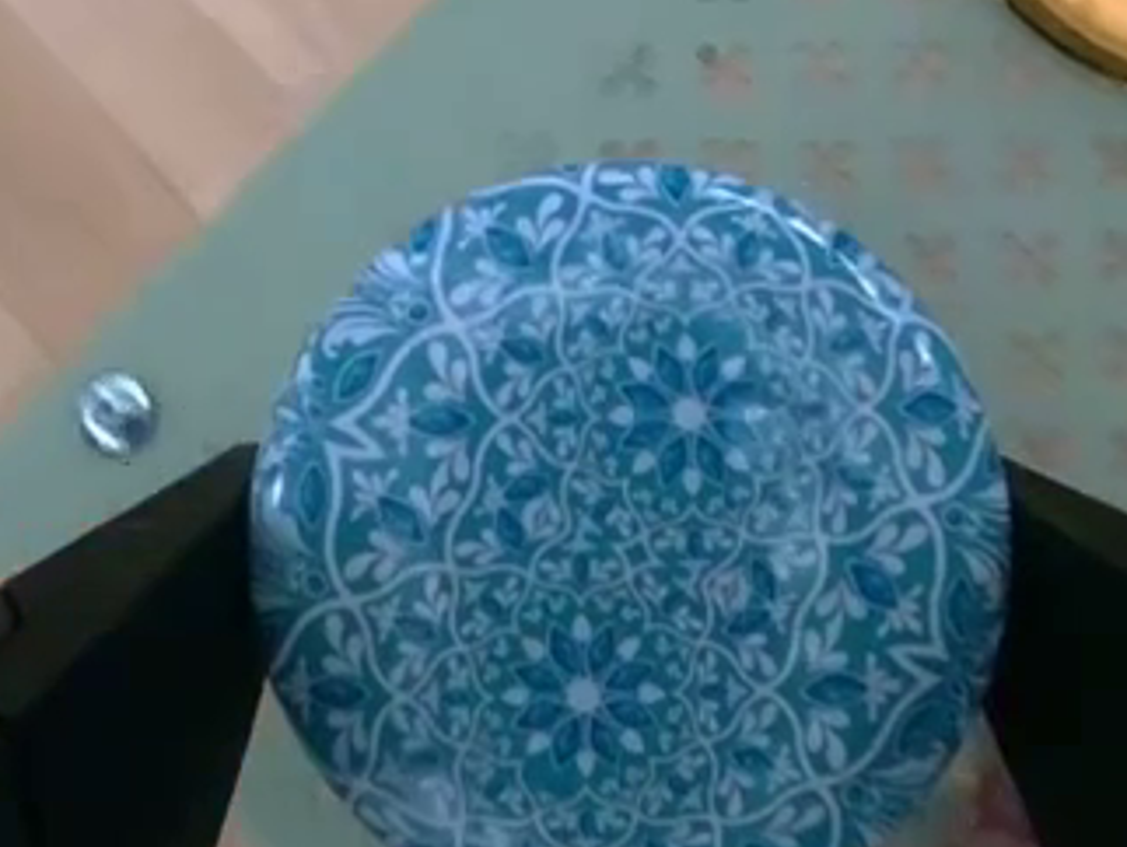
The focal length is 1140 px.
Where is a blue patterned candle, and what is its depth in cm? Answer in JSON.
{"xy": [624, 540], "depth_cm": 8.5}
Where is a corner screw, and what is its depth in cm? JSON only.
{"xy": [117, 414], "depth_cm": 12.1}
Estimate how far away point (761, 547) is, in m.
0.085
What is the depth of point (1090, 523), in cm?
8.7
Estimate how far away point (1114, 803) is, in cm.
8.0
